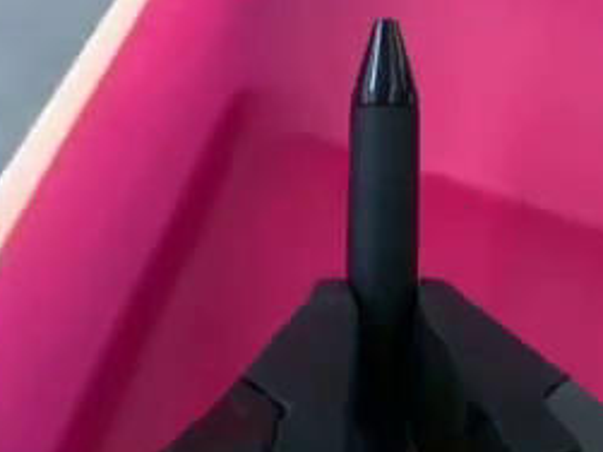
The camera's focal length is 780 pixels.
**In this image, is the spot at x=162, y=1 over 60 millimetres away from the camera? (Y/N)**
Y

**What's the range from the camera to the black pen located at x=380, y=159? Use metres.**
about 0.099 metres

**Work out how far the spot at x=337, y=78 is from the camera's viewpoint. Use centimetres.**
about 16.5 centimetres

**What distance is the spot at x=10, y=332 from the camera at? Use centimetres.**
about 11.8 centimetres

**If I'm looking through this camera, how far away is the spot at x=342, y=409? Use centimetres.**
about 7.0 centimetres

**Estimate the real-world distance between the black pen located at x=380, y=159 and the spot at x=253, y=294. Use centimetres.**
about 7.7 centimetres

